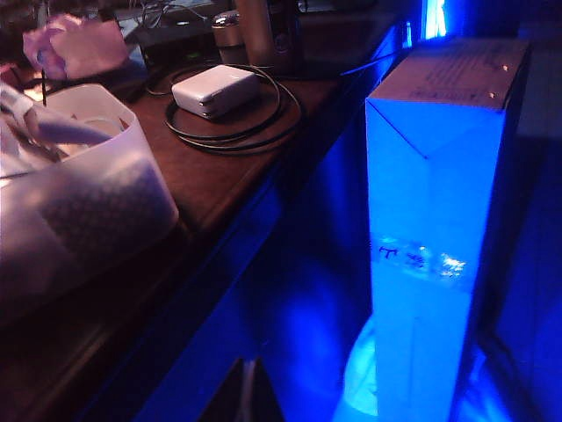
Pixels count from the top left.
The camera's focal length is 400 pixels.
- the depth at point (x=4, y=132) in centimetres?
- Around 24.1 cm.
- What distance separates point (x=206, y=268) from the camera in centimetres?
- Roughly 29.5 cm from the viewpoint.
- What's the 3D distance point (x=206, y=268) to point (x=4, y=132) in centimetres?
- roughly 15.3 cm
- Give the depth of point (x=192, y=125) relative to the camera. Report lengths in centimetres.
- Maybe 45.0 cm.
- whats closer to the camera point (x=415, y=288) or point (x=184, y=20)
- It's point (x=415, y=288).
